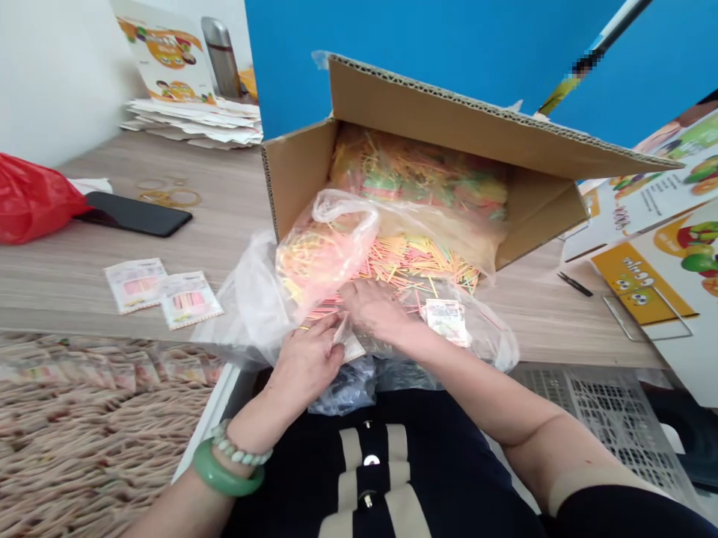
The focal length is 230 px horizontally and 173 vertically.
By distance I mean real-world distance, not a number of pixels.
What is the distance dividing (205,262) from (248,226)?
122 mm

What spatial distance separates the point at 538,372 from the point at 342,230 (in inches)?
44.47

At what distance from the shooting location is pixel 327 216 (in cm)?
32.4

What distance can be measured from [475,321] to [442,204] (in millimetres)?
310

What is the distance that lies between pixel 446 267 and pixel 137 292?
0.50 m

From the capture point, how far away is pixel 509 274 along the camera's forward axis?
0.54 m

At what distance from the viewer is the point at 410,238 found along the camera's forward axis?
1.537ft

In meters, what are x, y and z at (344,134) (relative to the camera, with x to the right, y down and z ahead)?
(-0.022, -0.303, 0.400)

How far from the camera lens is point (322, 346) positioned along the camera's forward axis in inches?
11.52

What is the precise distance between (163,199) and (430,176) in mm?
501

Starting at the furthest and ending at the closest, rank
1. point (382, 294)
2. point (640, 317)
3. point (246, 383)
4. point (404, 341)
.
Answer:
1. point (640, 317)
2. point (246, 383)
3. point (382, 294)
4. point (404, 341)

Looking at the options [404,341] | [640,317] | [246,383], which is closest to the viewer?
[404,341]

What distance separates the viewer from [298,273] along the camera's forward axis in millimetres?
389

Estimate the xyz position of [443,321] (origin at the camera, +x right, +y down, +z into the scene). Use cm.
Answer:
(15.3, 12.6, 40.6)

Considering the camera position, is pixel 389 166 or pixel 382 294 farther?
pixel 389 166

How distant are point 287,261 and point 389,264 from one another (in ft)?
0.57

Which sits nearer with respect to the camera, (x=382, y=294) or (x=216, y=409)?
(x=382, y=294)

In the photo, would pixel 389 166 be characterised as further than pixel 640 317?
No

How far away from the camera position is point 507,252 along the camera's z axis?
422mm

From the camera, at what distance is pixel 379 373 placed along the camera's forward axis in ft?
1.52

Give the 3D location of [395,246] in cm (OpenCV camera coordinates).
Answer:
(6.9, -5.5, 42.7)

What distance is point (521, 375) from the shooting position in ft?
3.17

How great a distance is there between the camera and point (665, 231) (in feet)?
1.53
